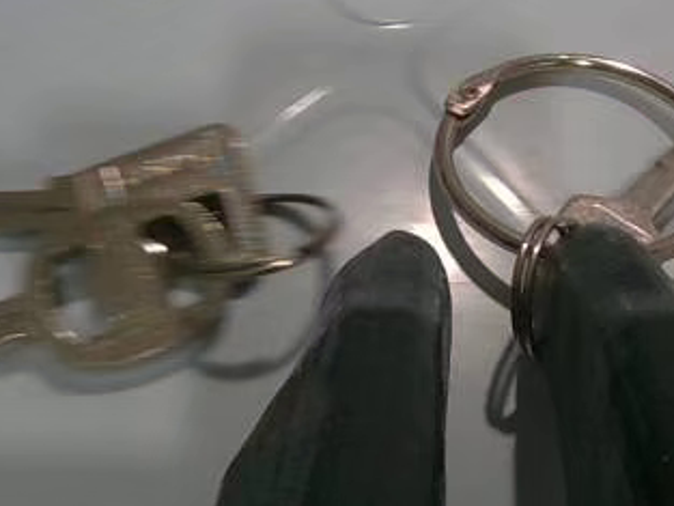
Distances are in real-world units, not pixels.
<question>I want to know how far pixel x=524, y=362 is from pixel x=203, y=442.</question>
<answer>Straight line: 4.4 cm.</answer>
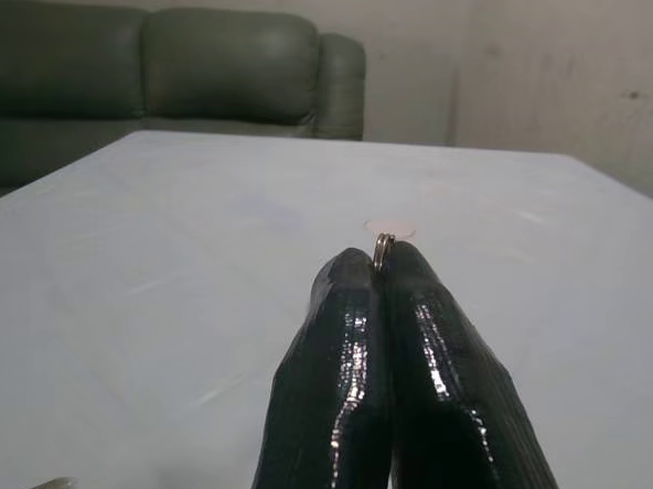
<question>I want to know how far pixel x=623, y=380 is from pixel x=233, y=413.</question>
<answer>Straight line: 20.0 cm.</answer>
